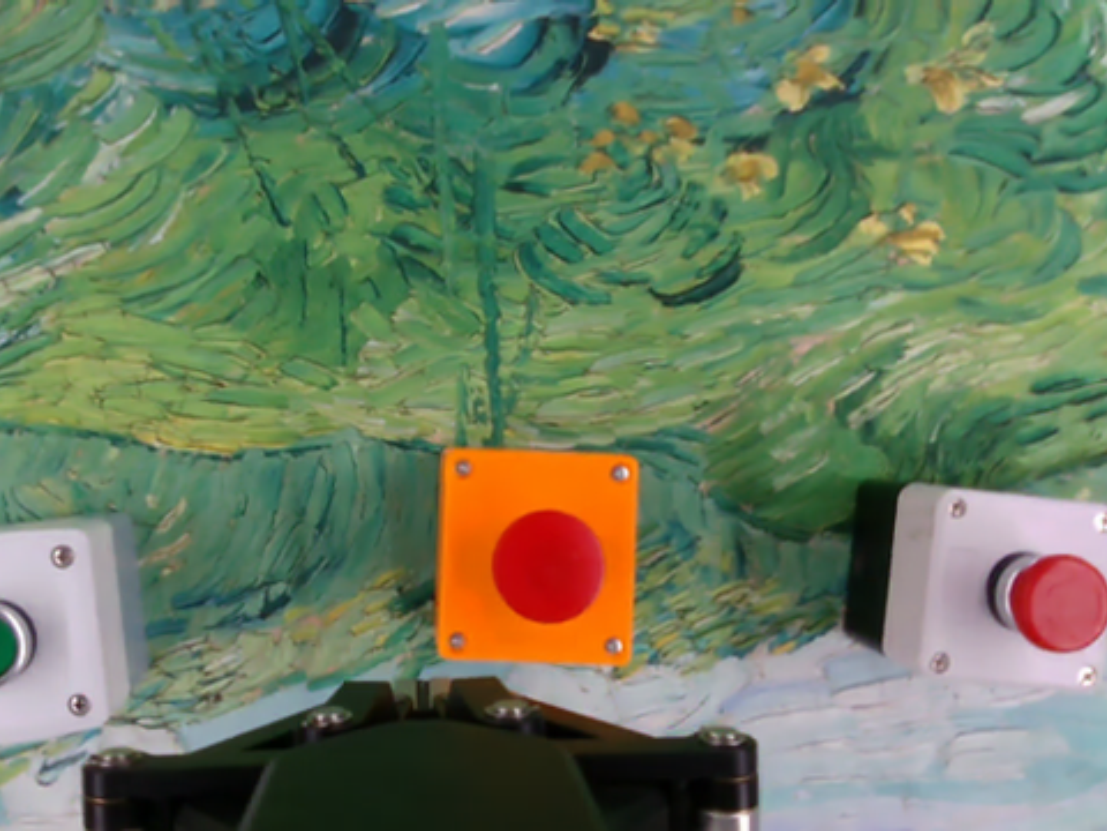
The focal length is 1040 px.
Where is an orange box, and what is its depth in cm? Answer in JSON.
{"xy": [501, 483], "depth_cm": 38.4}
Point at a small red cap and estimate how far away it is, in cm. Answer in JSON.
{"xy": [547, 552], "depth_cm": 36.4}
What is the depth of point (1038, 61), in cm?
45.6
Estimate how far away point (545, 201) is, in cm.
44.7
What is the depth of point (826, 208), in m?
0.453
